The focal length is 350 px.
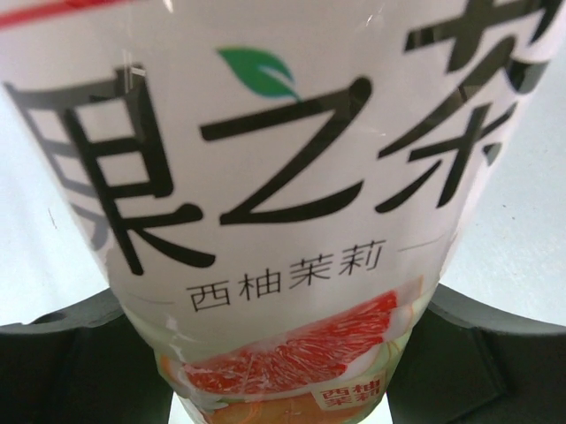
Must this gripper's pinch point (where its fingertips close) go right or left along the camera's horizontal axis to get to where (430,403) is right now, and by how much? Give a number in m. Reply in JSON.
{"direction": "right", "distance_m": 0.039}

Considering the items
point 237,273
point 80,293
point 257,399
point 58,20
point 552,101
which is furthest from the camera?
point 80,293

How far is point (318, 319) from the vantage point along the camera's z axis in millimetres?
71

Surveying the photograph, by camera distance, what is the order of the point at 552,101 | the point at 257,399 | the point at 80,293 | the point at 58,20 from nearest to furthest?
the point at 58,20
the point at 257,399
the point at 552,101
the point at 80,293

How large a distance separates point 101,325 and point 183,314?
0.92 inches

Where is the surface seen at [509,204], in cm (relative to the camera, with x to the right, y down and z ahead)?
(16.7, -0.8, 25.5)

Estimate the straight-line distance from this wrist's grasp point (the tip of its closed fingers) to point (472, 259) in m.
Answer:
0.181

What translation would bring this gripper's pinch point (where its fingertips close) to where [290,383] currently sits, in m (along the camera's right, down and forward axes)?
(0.003, 0.022, -0.069)

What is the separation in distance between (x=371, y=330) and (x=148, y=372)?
0.068 metres

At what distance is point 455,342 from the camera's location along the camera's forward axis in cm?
7.5

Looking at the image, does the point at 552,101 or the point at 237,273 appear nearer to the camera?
the point at 237,273

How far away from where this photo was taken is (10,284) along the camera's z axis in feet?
1.299

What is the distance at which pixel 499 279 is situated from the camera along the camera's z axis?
0.254 metres

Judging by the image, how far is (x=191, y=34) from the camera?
0.139 ft

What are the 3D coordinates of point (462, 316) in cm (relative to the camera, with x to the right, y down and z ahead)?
(4.0, 2.3, 7.7)

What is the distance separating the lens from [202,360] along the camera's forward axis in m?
0.075

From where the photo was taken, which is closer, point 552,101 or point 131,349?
point 131,349

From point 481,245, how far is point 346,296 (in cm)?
23.3

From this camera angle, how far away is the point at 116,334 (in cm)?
8.2

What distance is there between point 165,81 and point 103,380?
68mm

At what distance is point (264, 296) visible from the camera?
0.214 feet

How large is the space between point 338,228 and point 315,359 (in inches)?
1.35

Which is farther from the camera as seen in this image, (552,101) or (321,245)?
(552,101)

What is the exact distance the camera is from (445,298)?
0.299 ft

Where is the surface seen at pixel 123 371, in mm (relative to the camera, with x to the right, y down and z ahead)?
(-41, 40, 87)

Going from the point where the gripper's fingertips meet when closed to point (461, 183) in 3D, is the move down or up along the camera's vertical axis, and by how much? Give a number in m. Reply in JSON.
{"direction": "up", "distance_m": 0.023}
